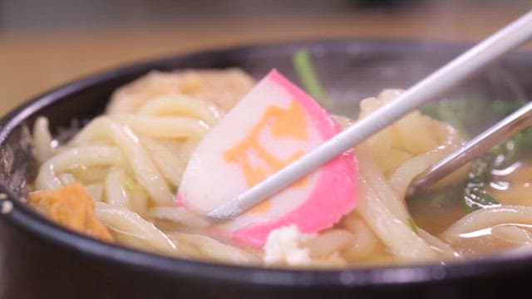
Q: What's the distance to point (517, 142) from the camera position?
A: The depth is 398mm.
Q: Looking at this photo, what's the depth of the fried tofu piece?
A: Roughly 306mm.
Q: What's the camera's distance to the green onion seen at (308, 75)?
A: The depth is 444mm.
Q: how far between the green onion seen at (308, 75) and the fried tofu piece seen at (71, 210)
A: Around 156mm, point to point.
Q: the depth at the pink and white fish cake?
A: Looks like 325mm.
